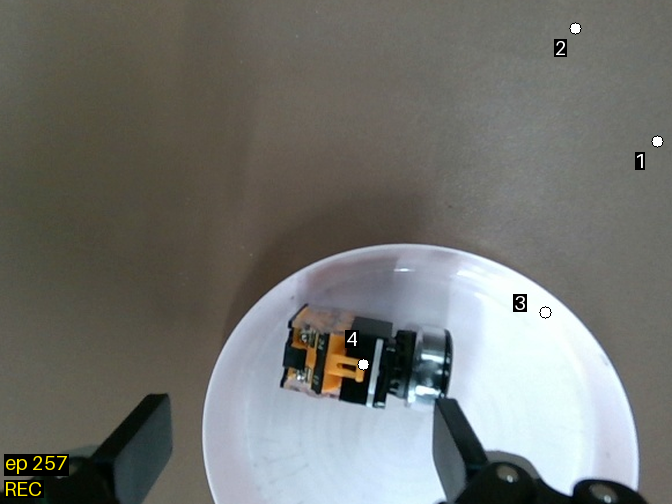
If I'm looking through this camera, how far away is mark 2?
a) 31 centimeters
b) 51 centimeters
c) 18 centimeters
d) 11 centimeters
c)
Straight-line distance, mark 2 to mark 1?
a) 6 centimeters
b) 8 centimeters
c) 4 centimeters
a)
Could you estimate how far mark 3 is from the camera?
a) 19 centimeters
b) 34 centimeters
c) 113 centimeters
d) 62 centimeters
a)
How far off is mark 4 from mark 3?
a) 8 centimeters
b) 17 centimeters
a)
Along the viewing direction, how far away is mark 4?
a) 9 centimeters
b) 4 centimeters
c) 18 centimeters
c)
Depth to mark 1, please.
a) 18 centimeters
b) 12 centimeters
a)
